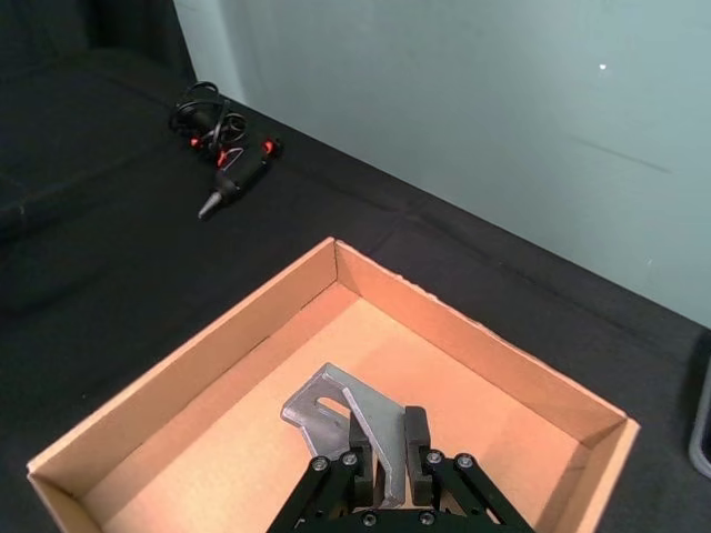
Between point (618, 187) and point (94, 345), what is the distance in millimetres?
582

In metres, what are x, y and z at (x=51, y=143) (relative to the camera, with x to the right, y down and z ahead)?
(-0.314, -0.129, 0.450)

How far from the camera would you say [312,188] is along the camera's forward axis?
0.397 meters

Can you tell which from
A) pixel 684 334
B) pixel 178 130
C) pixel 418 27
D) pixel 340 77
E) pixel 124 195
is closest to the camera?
pixel 684 334

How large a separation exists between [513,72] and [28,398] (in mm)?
589

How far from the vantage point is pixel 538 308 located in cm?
30.3

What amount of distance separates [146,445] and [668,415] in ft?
0.966

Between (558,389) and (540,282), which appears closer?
(558,389)

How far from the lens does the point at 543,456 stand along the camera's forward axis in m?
0.233

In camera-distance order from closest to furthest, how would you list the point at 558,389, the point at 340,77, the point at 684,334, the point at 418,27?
1. the point at 558,389
2. the point at 684,334
3. the point at 418,27
4. the point at 340,77

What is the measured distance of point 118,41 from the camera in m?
0.720

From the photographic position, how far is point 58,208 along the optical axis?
14.87 inches

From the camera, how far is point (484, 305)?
30.5 cm

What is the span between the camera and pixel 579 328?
291 mm

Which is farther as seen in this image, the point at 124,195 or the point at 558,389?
the point at 124,195

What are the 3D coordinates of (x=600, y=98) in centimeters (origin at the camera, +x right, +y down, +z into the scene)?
(28.3, -19.5, 49.9)

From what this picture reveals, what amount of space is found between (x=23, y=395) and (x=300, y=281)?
6.99 inches

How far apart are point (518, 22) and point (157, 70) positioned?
45.7 cm

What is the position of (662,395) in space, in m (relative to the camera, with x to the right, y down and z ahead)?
(0.183, 0.076, 0.258)

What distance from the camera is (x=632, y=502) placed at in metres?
0.219

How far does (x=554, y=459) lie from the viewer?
23.2cm

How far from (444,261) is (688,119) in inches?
13.41

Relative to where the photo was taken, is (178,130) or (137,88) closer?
(178,130)
